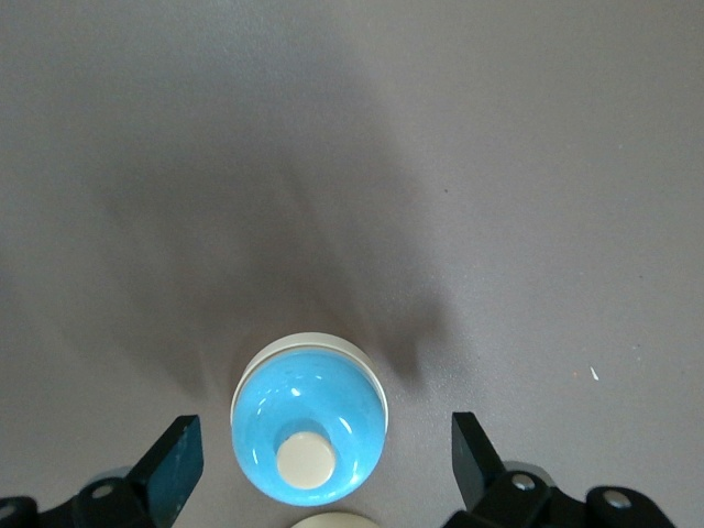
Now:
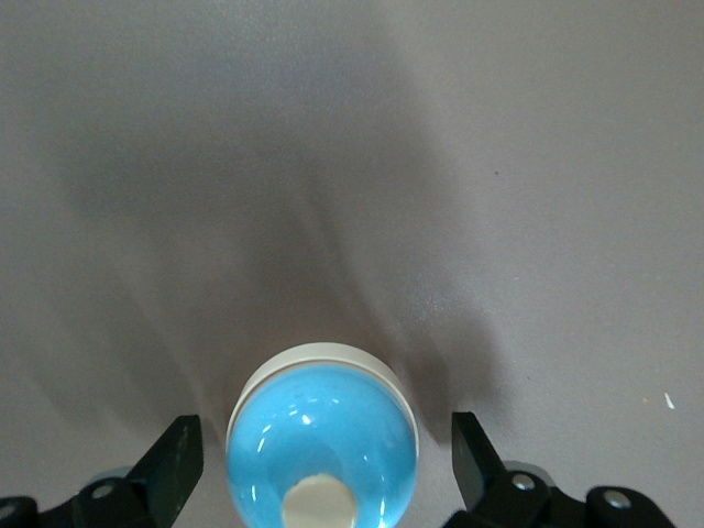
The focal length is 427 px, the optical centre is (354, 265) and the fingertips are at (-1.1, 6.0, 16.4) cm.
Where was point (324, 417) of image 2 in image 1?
[310, 390]
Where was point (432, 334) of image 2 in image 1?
[399, 323]
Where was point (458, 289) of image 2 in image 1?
[418, 286]
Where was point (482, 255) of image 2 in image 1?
[437, 258]
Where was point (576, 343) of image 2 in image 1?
[517, 328]
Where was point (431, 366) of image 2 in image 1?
[399, 349]
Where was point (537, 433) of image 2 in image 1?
[488, 404]
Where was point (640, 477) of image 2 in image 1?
[574, 438]
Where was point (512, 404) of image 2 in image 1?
[466, 380]
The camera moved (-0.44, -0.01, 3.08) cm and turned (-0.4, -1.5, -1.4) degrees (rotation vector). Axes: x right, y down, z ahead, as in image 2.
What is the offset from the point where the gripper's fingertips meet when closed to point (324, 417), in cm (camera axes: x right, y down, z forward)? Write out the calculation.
In image 1: (310, 390)
Lens distortion: small
Without the rotation = (310, 390) rotated by (0.4, 1.5, 1.4) degrees = (318, 385)
Parallax in y = 385 - 417 = -32 px
Pixels from centre = 385 - 265 = 120 px
Depth = (focal length * move down - pixels from centre * move ahead) / parallax = (427 * (-0.01) - 120 * 3.08) / (-32) = (-4.27 - 369.6) / (-32) = -373.87 / (-32) = 11.7 cm
Right of the camera = (x - centre x) * depth / focal length = (324 - 354) * 11.7 / 427 = -0.8 cm
Down from the camera = (y - centre y) * depth / focal length = (417 - 265) * 11.7 / 427 = 4.2 cm
From the fingertips = (right, down, depth) - fingertips = (-0.8, 4.2, 11.7) - (-1.1, 6.0, 16.4) = (0.3, -1.8, -4.7) cm
Would closing now pinch that exact spot? no
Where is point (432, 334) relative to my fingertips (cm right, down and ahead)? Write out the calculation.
In image 1: (399, 323)
Lens distortion: small
Without the rotation = (399, 323) rotated by (0.4, 1.5, 1.4) degrees = (409, 321)
Parallax in x = 409 - 432 = -23 px
Pixels from centre = 409 - 354 = 55 px
Depth = (focal length * move right - pixels from centre * move ahead) / parallax = (427 * (-0.44) - 55 * 3.08) / (-23) = (-187.88 - 169.4) / (-23) = -357.28 / (-23) = 15.5 cm
Right of the camera = (x - centre x) * depth / focal length = (432 - 354) * 15.5 / 427 = 2.8 cm
Down from the camera = (y - centre y) * depth / focal length = (334 - 265) * 15.5 / 427 = 2.5 cm
From the fingertips = (right, down, depth) - fingertips = (2.8, 2.5, 15.5) - (-1.1, 6.0, 16.4) = (3.9, -3.5, -0.9) cm
Would closing now pinch that exact spot? no
